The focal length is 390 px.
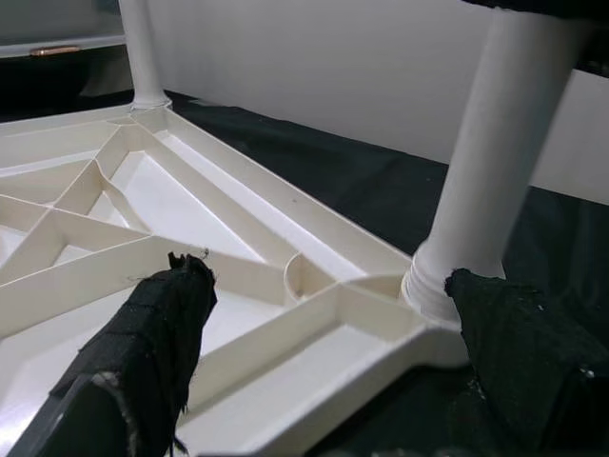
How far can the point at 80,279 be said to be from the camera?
225 millimetres

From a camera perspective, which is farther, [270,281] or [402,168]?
[402,168]

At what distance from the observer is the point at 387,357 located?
0.19 m

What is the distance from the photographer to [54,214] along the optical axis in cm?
26.7

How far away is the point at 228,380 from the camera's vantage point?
0.19 meters

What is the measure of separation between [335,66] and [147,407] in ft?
1.87

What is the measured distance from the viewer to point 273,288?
0.24 m

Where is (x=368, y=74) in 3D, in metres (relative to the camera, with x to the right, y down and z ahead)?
(0.088, -0.212, 0.539)

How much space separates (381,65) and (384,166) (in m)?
0.16

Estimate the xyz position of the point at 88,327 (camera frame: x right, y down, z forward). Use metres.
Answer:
(-0.120, 0.056, 0.213)

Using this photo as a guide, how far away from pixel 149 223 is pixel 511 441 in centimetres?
29.0

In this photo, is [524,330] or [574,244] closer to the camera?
[524,330]

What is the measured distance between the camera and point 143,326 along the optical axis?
0.07 meters

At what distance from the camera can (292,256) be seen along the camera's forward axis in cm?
26.1

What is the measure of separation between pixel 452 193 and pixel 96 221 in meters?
0.23

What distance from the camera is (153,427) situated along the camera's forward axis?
67mm

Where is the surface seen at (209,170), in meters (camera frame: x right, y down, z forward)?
(-0.100, -0.058, 0.405)

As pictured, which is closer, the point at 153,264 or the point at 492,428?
the point at 492,428

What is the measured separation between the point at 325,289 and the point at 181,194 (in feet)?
0.66

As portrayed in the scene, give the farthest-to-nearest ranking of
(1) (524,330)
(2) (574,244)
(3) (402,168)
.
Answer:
(3) (402,168) > (2) (574,244) > (1) (524,330)

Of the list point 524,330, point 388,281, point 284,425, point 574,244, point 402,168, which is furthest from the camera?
point 402,168

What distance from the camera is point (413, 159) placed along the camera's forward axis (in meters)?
0.49

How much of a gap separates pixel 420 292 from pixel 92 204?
273 mm
